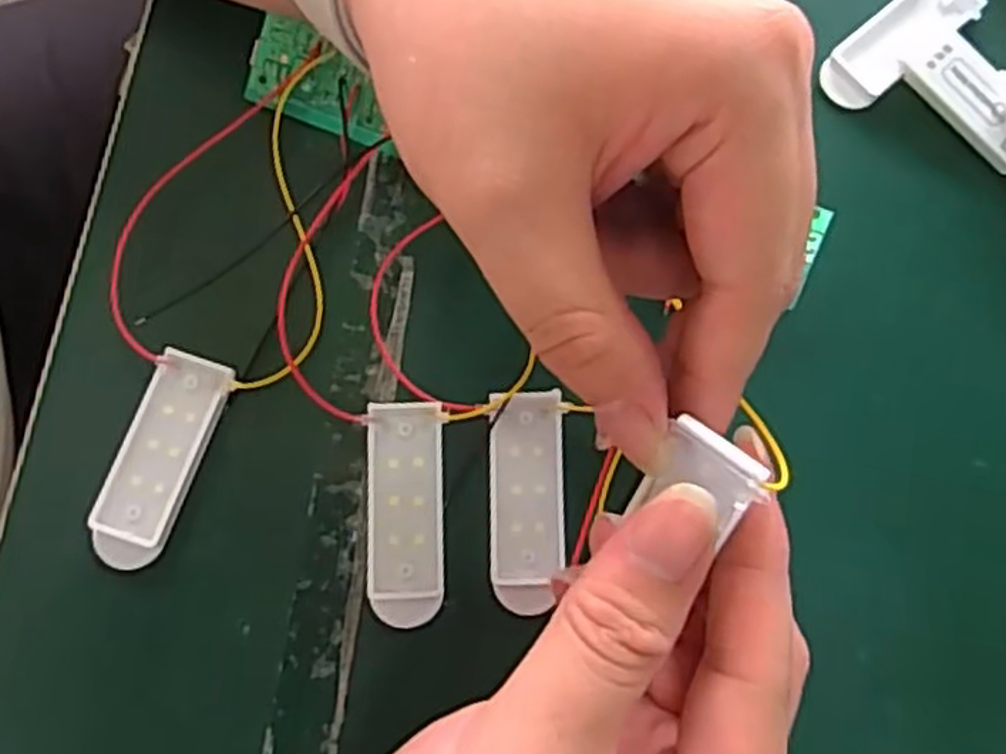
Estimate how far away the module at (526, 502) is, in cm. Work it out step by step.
Edges: (528, 392), (526, 616)
Real size ≈ 6.0 cm
Size in pixels = √((528 − 526)² + (616 − 392)²) = 224 px
Focal length ≈ 920 px
Distance from the camera = focal length × real size / size in pixels = 920 × 6.0 / 224 = 24.6 cm
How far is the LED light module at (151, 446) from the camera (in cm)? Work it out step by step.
Edges: (203, 358), (110, 568)
Real size ≈ 6.3 cm
Size in pixels = √((203 − 110)² + (568 − 358)²) = 230 px
Distance from the camera = focal length × real size / size in pixels = 920 × 6.3 / 230 = 25.2 cm
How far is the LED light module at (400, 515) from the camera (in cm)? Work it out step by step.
Edges: (405, 402), (404, 629)
Real size ≈ 6.1 cm
Size in pixels = √((405 − 404)² + (629 − 402)²) = 227 px
Distance from the camera = focal length × real size / size in pixels = 920 × 6.1 / 227 = 24.7 cm
